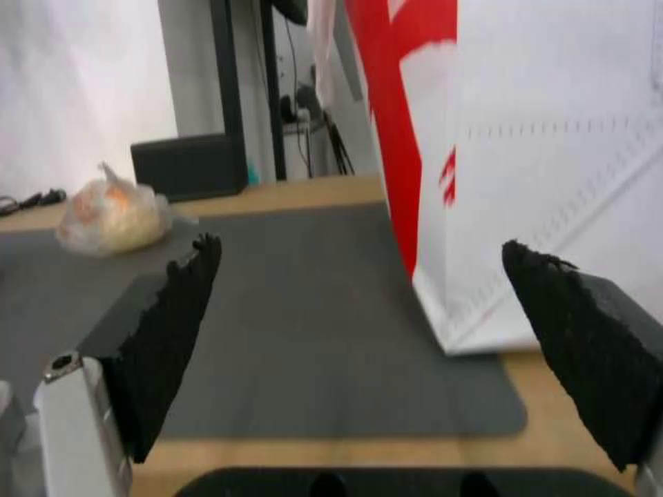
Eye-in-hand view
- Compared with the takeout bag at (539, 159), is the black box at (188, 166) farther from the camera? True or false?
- true
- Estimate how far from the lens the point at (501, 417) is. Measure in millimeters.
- 188 millimeters
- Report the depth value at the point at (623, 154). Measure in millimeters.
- 158 millimeters
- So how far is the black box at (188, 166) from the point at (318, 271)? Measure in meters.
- 0.435 meters
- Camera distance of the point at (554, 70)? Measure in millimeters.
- 157 millimeters
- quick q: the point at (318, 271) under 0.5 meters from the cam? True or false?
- true
